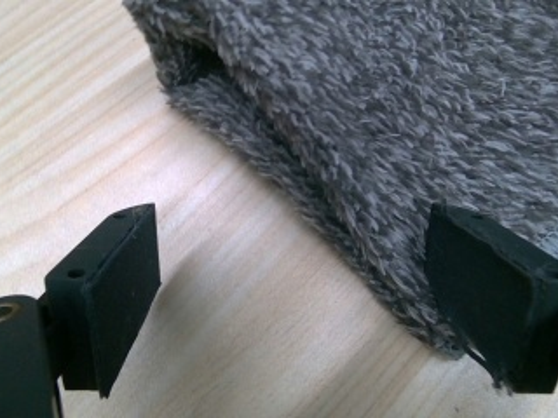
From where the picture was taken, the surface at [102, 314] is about 2.5 inches away.
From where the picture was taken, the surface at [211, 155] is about 4.9 inches away.
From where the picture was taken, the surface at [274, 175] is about 4.3 inches away.
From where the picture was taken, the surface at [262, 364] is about 4.0 inches away.
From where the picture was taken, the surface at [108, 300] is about 2.6 inches away.
